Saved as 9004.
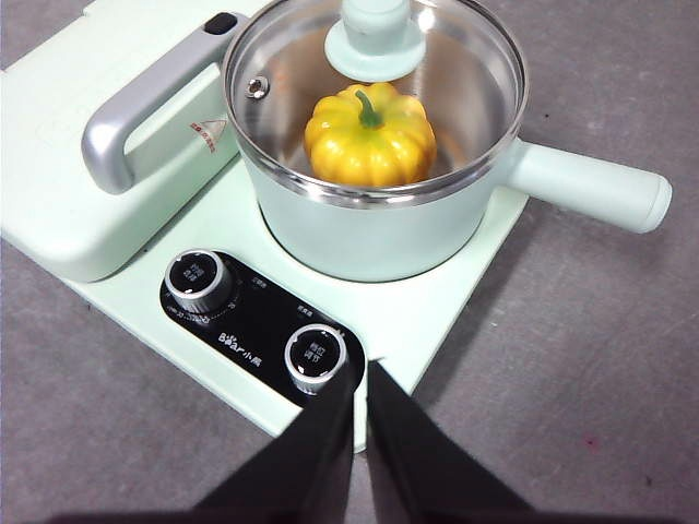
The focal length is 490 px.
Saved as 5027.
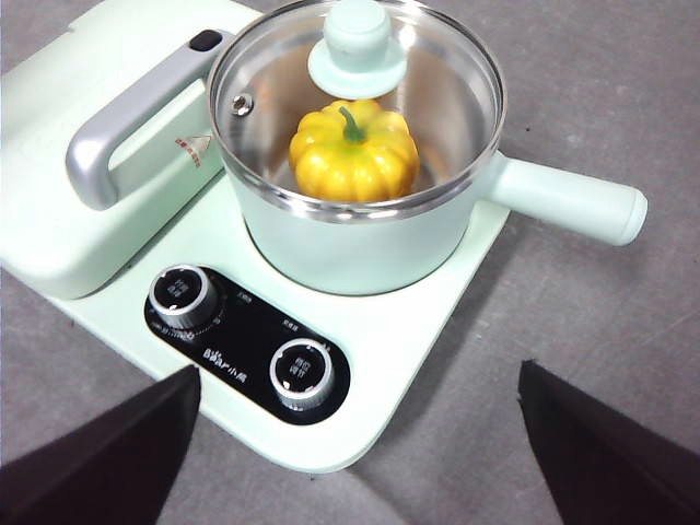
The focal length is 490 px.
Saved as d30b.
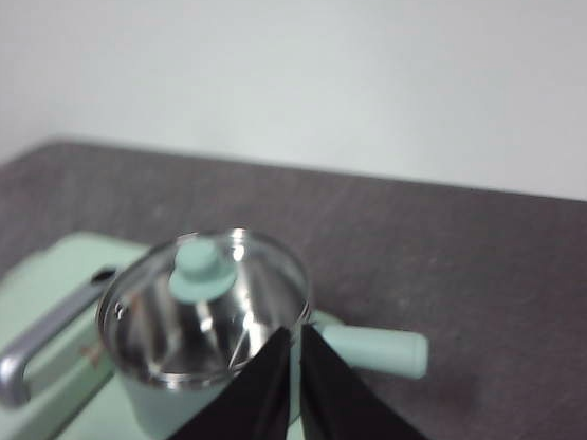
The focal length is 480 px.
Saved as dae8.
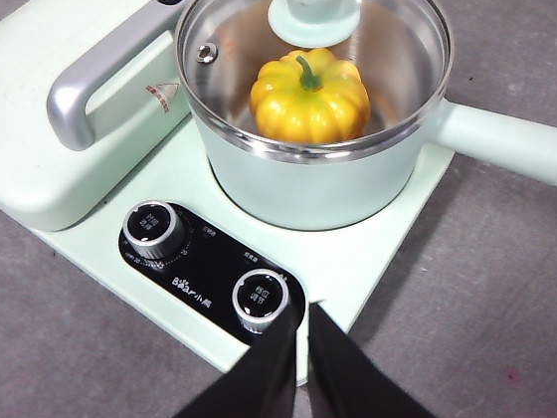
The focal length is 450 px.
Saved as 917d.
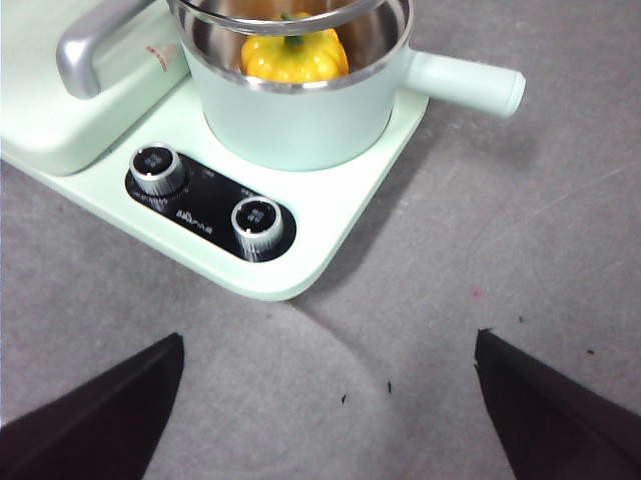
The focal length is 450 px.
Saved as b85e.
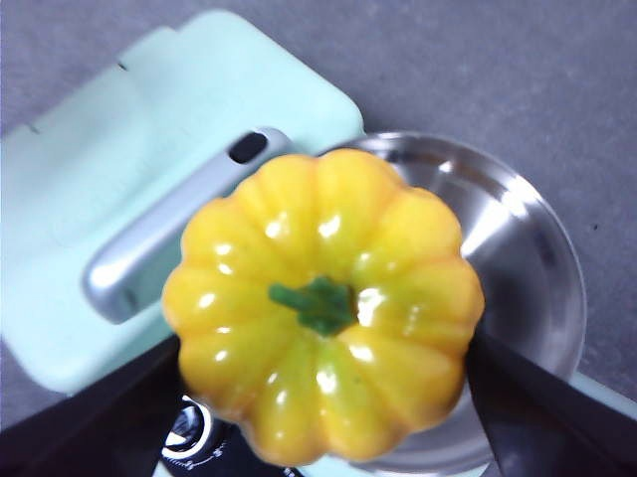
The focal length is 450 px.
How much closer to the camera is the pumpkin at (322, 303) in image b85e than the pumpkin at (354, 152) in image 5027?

19.1 centimetres

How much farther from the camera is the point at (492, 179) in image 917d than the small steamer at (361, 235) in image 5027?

17.0 centimetres

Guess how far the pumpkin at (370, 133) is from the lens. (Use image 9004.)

28.7 centimetres

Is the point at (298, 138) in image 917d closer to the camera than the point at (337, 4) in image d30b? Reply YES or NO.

YES

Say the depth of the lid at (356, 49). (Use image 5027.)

22.4 centimetres

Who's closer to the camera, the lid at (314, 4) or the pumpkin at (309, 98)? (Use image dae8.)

the lid

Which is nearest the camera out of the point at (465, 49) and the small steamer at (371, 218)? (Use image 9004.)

the small steamer at (371, 218)

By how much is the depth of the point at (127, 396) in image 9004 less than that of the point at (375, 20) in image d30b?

35.5 centimetres

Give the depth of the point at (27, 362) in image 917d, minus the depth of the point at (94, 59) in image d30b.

-59.4 centimetres

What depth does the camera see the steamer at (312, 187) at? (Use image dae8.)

24.9 centimetres

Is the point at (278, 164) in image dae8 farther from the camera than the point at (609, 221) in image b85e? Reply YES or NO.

NO

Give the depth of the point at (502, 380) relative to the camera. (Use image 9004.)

32.4 centimetres

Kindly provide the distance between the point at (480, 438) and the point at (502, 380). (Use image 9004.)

4.1 centimetres

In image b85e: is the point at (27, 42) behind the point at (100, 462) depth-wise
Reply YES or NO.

YES

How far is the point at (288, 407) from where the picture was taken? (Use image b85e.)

9.7 centimetres

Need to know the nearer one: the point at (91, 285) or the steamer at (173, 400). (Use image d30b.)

the steamer at (173, 400)

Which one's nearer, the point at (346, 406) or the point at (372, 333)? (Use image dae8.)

the point at (346, 406)

